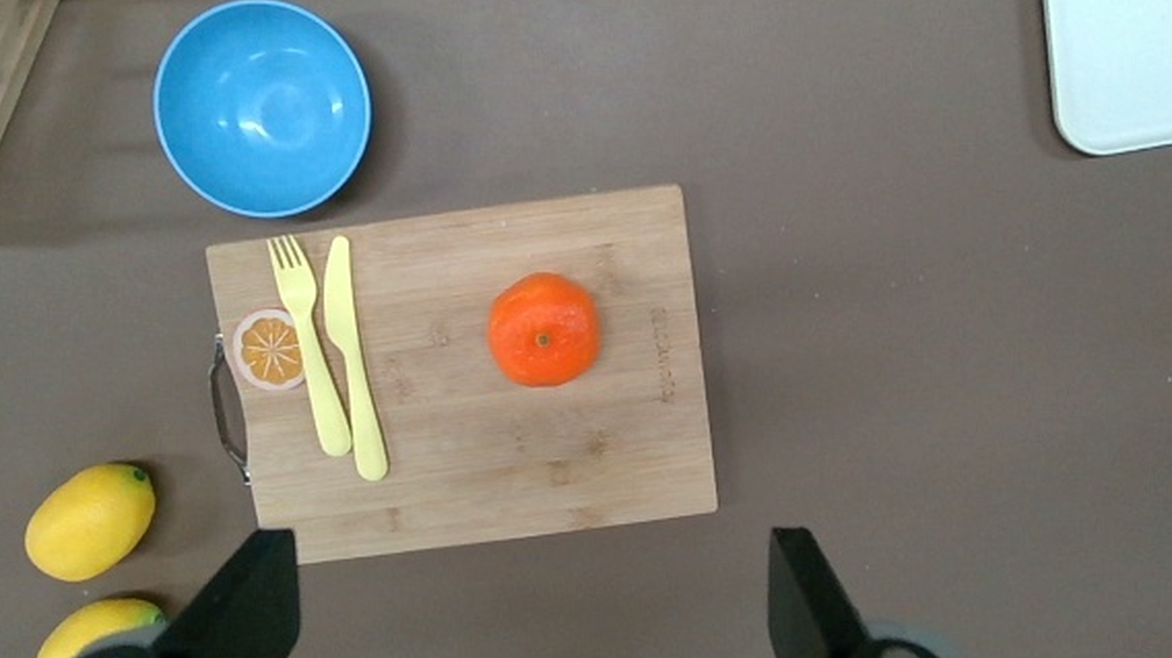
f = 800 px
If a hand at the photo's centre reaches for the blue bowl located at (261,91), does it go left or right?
Left.
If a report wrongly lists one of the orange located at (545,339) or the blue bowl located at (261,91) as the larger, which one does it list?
The orange.
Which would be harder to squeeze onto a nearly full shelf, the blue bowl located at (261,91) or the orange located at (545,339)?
The blue bowl.
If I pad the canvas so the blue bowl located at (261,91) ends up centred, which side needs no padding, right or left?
Right.
